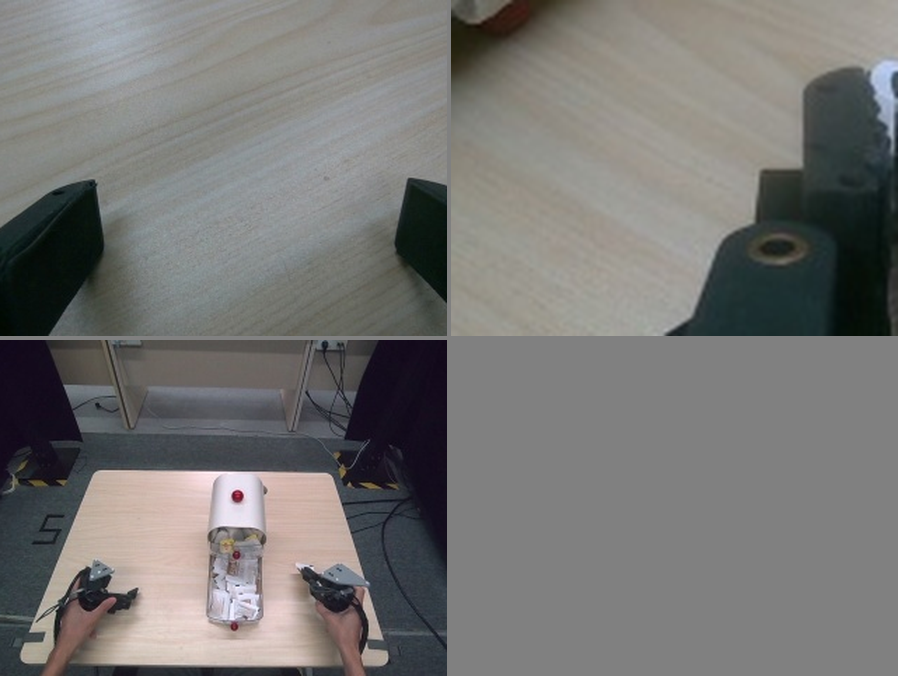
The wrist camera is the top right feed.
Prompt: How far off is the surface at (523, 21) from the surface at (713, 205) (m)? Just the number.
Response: 0.076

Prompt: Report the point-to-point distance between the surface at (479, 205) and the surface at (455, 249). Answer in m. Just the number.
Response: 0.011

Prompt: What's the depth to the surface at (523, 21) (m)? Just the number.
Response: 0.200

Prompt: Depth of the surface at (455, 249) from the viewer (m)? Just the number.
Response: 0.163

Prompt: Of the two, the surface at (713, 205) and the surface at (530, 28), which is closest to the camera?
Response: surface at (713, 205)

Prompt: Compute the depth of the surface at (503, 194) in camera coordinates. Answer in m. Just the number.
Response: 0.170

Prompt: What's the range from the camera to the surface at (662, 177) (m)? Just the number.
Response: 0.168

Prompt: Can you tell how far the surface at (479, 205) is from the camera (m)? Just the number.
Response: 0.169

